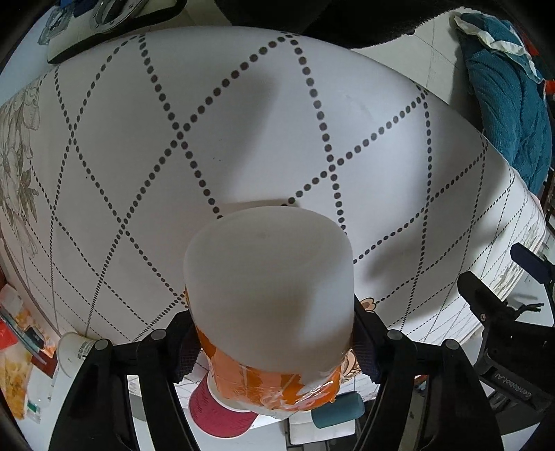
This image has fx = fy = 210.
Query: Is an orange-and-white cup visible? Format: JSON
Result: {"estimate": true}
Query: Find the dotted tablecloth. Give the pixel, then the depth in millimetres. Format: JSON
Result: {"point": [243, 139], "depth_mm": 90}
